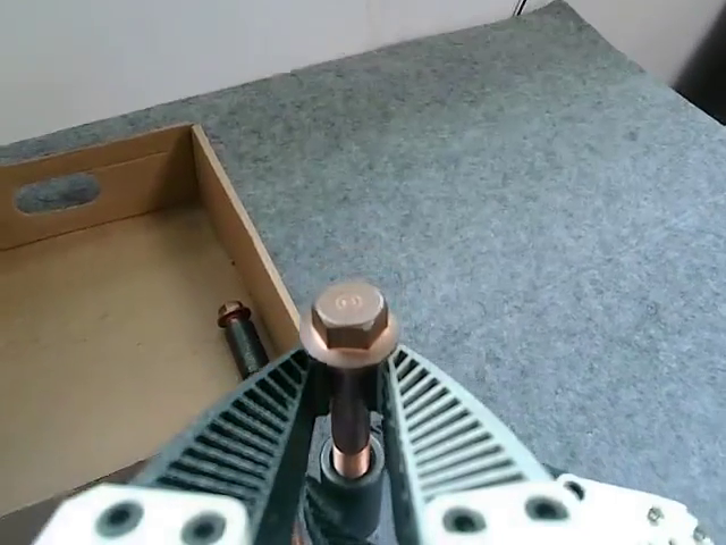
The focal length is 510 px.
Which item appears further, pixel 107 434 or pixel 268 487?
pixel 107 434

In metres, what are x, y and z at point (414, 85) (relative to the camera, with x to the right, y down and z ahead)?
(0.053, -0.161, 0.460)

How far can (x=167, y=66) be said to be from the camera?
1.352 ft

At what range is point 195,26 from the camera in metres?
0.404

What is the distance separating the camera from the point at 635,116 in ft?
1.618

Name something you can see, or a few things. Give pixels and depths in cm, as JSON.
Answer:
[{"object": "copper bolt", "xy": [352, 319], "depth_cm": 10.4}]

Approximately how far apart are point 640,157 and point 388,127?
22.9 centimetres

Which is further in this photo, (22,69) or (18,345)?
(22,69)

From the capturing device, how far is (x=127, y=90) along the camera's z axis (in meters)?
0.407

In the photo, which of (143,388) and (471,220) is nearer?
(143,388)

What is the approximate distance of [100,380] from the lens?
270 mm

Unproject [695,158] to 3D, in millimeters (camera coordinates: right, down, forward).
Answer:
(314, -99, 473)

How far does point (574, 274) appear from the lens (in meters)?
0.372

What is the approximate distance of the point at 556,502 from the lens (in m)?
0.073

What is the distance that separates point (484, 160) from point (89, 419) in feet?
1.093

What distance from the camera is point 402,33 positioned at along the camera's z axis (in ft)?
1.677

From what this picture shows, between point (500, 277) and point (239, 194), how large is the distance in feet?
0.623

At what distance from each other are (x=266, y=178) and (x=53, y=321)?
0.525 ft
